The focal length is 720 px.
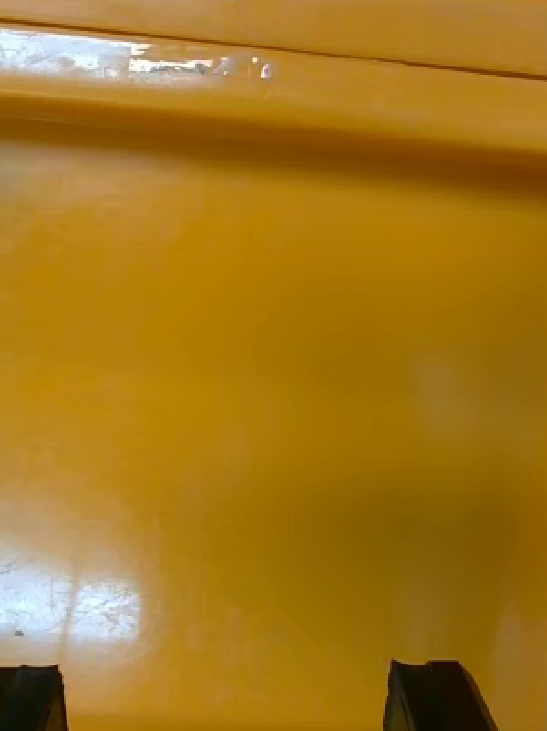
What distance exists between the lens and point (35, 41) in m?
0.151

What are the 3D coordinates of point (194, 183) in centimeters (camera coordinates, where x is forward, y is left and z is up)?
(22.3, 2.5, 5.7)

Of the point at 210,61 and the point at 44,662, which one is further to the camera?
the point at 44,662

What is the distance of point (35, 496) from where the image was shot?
0.832ft

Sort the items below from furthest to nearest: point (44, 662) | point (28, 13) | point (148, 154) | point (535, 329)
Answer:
point (44, 662) > point (535, 329) > point (148, 154) > point (28, 13)

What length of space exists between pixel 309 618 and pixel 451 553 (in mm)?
59

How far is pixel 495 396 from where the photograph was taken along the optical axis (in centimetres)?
25.4

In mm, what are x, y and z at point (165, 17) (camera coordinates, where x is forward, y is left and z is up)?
(152, 24, 76)

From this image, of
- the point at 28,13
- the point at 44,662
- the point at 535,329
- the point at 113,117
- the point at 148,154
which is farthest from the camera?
the point at 44,662

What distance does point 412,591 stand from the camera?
10.91 inches

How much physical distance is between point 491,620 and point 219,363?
0.488 feet

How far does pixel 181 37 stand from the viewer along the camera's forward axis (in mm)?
153

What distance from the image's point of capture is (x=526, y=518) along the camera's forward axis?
0.270 m

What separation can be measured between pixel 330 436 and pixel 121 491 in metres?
0.077

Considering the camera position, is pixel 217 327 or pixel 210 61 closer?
pixel 210 61

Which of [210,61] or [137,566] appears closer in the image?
[210,61]

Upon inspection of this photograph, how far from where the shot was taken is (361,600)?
27.7 centimetres

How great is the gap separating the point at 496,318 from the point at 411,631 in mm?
127

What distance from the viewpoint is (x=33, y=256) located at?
0.744 ft

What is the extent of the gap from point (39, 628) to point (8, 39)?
0.212 meters

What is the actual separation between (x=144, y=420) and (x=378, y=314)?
8.7 centimetres

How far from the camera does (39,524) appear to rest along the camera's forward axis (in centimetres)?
25.7

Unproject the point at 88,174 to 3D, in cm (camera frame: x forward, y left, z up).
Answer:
(22.0, 5.8, 6.0)
